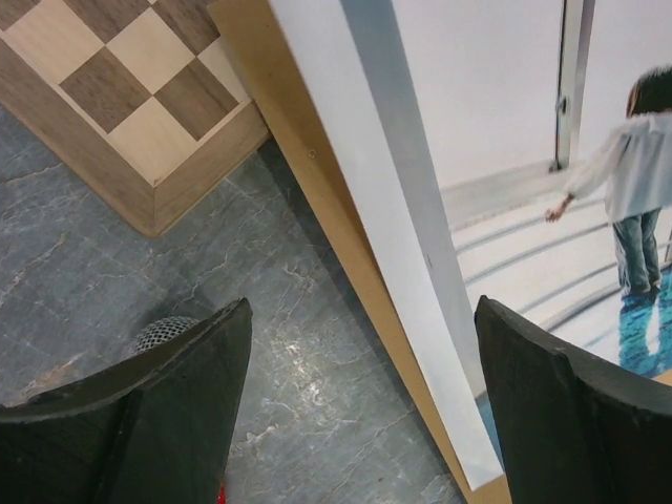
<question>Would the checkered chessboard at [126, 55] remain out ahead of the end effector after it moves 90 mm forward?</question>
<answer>Yes.</answer>
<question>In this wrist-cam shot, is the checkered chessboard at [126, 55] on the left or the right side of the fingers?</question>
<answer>left</answer>
